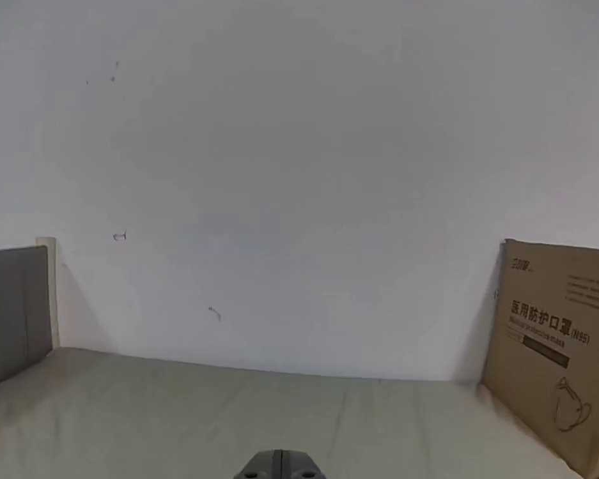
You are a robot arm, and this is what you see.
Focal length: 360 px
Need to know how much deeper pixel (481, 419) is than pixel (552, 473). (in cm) 26.7 cm
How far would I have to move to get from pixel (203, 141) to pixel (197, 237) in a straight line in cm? 30.1 cm
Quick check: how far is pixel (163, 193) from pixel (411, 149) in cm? 77.7 cm
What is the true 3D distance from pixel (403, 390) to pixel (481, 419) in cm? 25.5 cm
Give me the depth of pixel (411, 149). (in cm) 108.6 cm
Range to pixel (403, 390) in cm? 98.6 cm
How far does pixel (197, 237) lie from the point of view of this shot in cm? 108.2 cm
